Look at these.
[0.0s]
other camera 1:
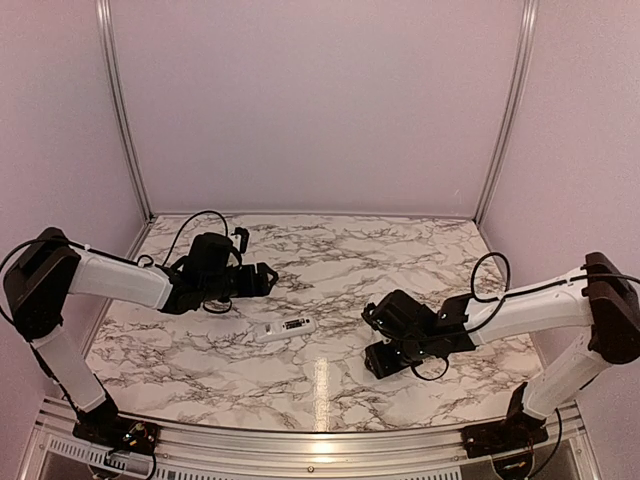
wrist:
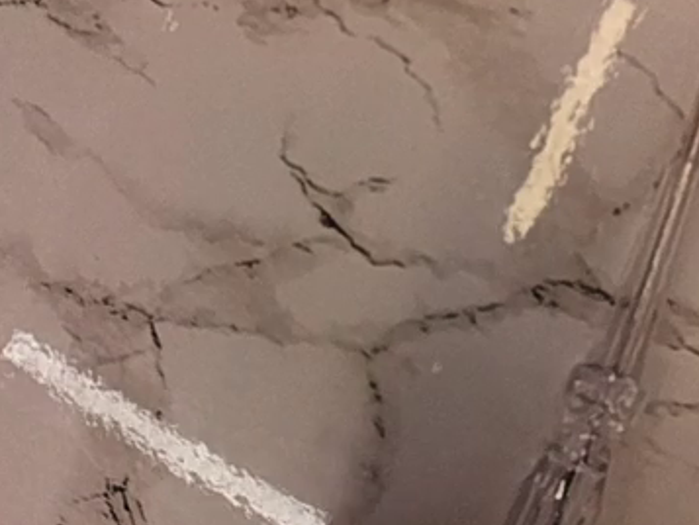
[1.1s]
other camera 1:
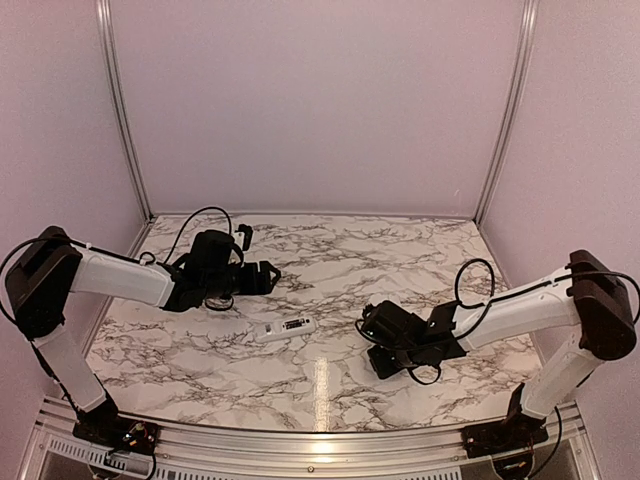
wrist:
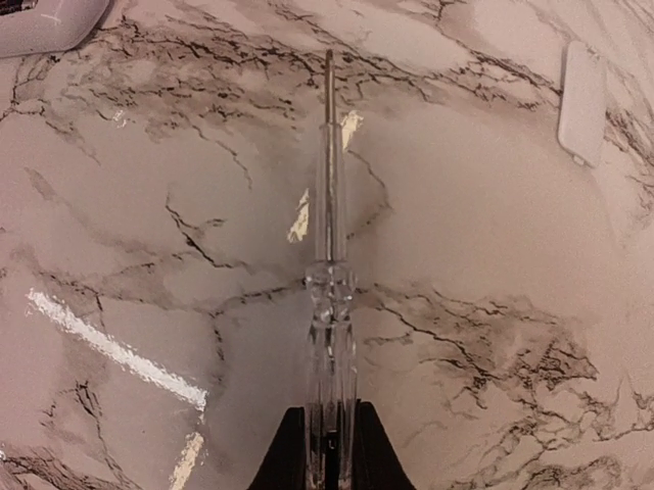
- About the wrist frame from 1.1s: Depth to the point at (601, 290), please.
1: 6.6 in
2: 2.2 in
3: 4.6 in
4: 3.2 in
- 3
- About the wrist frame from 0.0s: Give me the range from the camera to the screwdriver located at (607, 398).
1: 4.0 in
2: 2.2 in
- 1
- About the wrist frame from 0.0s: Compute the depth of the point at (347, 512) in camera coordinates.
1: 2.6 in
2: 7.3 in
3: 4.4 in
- 3
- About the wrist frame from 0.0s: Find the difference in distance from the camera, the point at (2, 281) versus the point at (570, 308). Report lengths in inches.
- 1.0 in
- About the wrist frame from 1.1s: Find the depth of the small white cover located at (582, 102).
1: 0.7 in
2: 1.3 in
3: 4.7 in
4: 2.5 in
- 3
